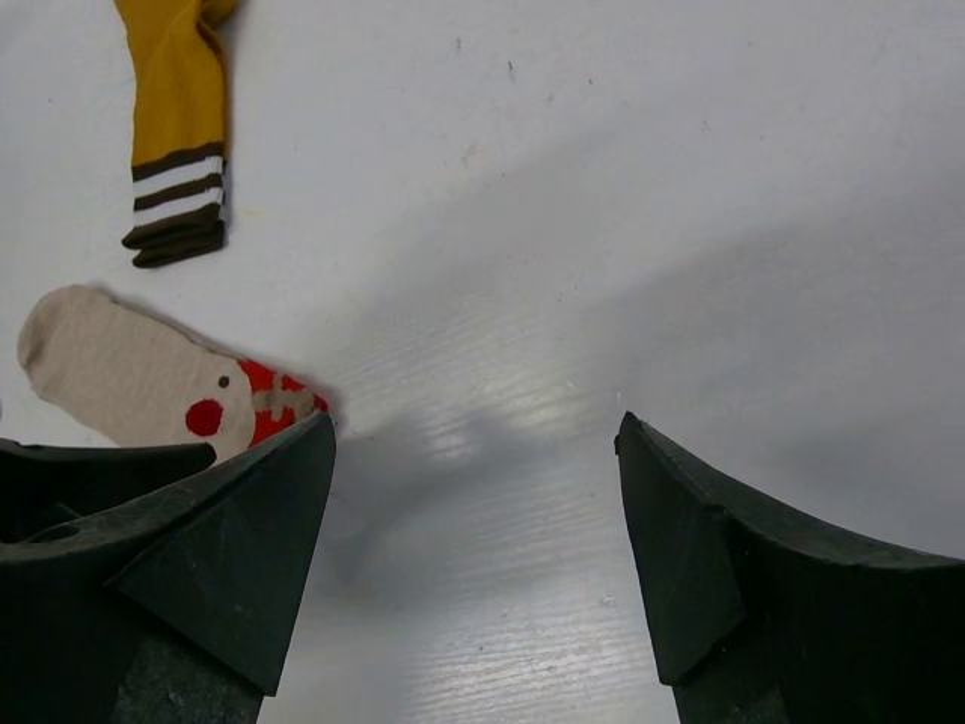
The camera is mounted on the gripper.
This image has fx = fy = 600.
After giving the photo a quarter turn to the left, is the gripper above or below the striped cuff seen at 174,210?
above

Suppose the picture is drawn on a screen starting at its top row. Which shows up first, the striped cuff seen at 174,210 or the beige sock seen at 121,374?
the striped cuff

